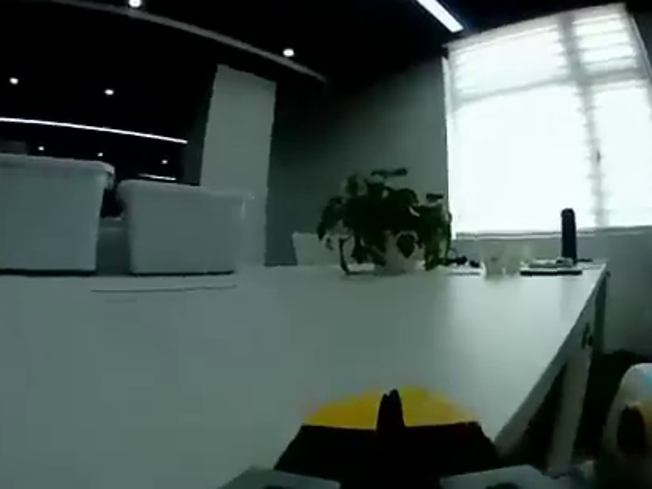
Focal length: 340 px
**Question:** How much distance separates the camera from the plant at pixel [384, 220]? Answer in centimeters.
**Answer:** About 93 cm from the camera.

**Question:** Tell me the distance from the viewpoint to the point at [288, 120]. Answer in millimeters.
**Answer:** The camera is 4361 mm from the point at [288, 120].

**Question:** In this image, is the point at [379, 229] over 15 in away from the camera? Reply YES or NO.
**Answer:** YES

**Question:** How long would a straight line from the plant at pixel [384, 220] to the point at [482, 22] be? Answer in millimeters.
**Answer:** Looks like 2548 mm.

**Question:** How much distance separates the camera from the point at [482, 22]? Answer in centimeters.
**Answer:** Around 221 cm.

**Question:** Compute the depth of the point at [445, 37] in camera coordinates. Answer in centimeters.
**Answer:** I'd say 252 cm.

